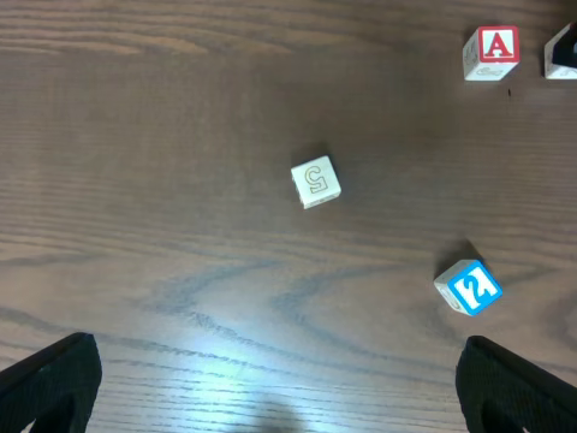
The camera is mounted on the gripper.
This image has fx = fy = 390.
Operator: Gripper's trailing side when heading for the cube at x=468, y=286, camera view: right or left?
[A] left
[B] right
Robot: A
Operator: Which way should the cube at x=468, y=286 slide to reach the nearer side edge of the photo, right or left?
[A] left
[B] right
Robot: B
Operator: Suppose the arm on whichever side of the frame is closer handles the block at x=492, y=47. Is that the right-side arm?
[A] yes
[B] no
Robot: A
